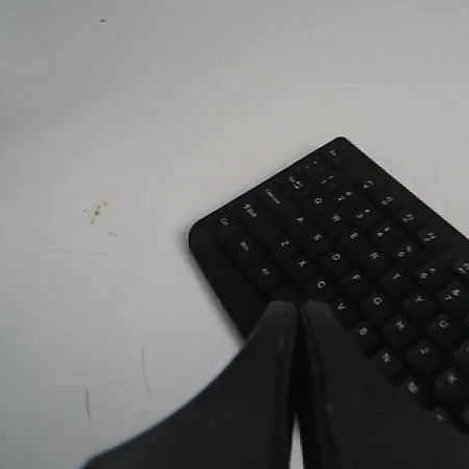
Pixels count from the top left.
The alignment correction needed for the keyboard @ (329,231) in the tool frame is 1.0 inches right and 1.8 inches down.
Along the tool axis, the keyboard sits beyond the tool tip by 8.1 inches.
